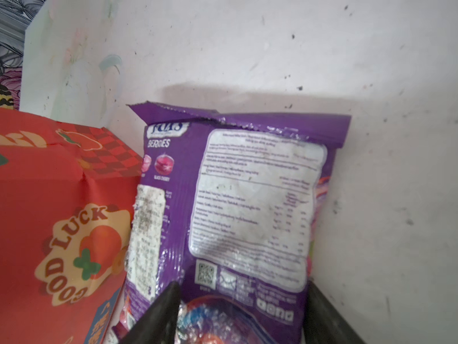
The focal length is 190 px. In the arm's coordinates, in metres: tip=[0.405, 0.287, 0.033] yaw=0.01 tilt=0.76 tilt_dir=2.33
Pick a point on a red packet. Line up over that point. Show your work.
Red packet: at (55, 176)
Where the gripper would land: (237, 292)
Gap right in the picture ≈ -0.091 m
Gap up in the picture ≈ 0.055 m
Picture right, in the arm's axes = (cos(yaw), sin(yaw)) = (cos(0.01), sin(0.01)) = (1.000, 0.010)
Picture up, in the arm's axes = (-sin(yaw), cos(yaw)) = (-0.010, 1.000)
Move = gap right × picture right + gap up × picture up = -0.091 × (1.000, 0.010) + 0.055 × (-0.010, 1.000) = (-0.092, 0.054) m
New position = tip + move = (0.405, 0.287) + (-0.092, 0.054) = (0.313, 0.341) m
Distance to move = √((-0.092)² + 0.054²) = 0.107 m
Lined up before moving (within 0.02 m)? 0.107 ≥ 0.02, so no
